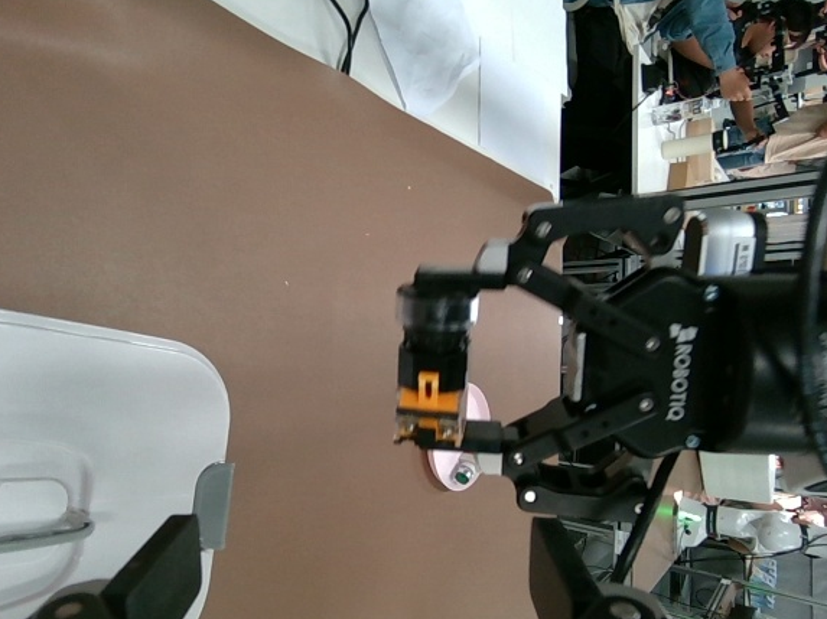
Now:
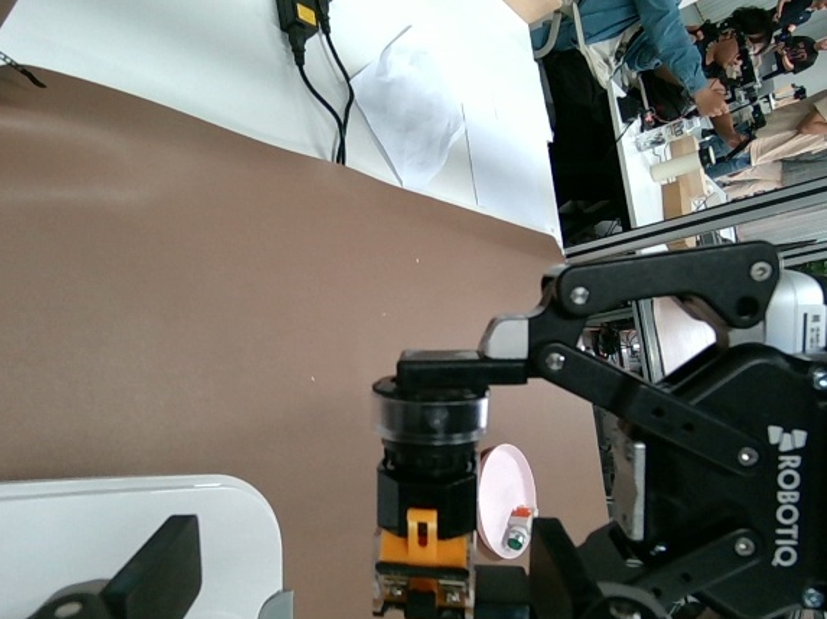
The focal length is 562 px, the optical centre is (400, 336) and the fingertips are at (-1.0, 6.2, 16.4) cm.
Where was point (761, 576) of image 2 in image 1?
[658, 427]
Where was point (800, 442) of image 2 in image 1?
[692, 335]
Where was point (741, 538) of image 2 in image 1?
[644, 399]
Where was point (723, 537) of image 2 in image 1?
[633, 398]
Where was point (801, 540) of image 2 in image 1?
[688, 402]
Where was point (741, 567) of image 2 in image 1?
[642, 418]
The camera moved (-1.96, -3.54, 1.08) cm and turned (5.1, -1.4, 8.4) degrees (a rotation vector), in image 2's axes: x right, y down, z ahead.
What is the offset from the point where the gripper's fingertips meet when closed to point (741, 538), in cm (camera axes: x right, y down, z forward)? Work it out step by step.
Same point in image 1: (644, 399)
Lens distortion: small
Corrected for the turn = (644, 399) rotated by (-5.1, 1.4, -8.4) degrees = (674, 413)
Disparity in y = 413 − 538 = -125 px
Pixels from centre = 413 − 336 = 77 px
Depth = (focal length × move down − pixels from centre × move ahead) ÷ disparity = (562 × (-3.54) − 77 × 1.08) ÷ (-125) = (-1989.48 − 83.16) ÷ (-125) = -2072.64 ÷ (-125) = 16.6 cm
Right of the camera ≈ 10.2 cm
Down from the camera ≈ 6.1 cm
Offset = (right, down, depth) − fingertips = (10.2, 6.1, 16.6) − (-1.0, 6.2, 16.4) = (11.2, -0.1, 0.2) cm
Between the fingers? no
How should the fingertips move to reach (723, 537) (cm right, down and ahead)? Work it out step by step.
Same point in image 1: (633, 398)
Lens distortion: small
Corrected for the turn = (633, 398) rotated by (-5.1, 1.4, -8.4) degrees = (662, 413)
Disparity in y = 413 − 537 = -124 px
Pixels from centre = 413 − 336 = 77 px
Depth = (focal length × move down − pixels from centre × move ahead) ÷ disparity = (562 × (-3.54) − 77 × 1.08) ÷ (-124) = (-1989.48 − 83.16) ÷ (-124) = -2072.64 ÷ (-124) = 16.7 cm
Right of the camera = (x − centre x) × depth ÷ focal length = (723 − 400) × 16.7 ÷ 562 = 9.6 cm
Down from the camera = (y − centre y) × depth ÷ focal length = (537 − 336) × 16.7 ÷ 562 = 6.0 cm
Offset = (right, down, depth) − fingertips = (9.6, 6.0, 16.7) − (-1.0, 6.2, 16.4) = (10.6, -0.2, 0.3) cm
Between the fingers? no
